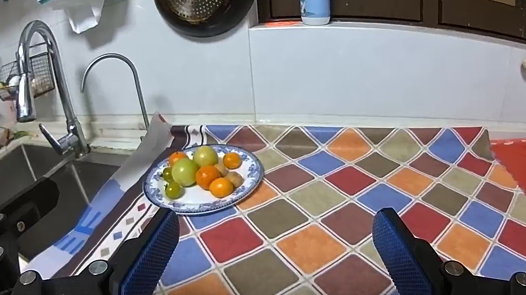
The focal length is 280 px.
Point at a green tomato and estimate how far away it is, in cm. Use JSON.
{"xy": [185, 168], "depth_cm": 45.9}
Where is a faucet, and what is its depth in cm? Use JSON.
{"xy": [75, 140], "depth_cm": 60.4}
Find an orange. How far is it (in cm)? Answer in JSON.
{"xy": [208, 174], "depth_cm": 44.7}
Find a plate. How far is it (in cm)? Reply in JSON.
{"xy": [198, 203], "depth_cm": 42.8}
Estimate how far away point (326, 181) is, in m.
0.471
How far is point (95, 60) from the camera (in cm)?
44.0
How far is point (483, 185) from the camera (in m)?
0.407
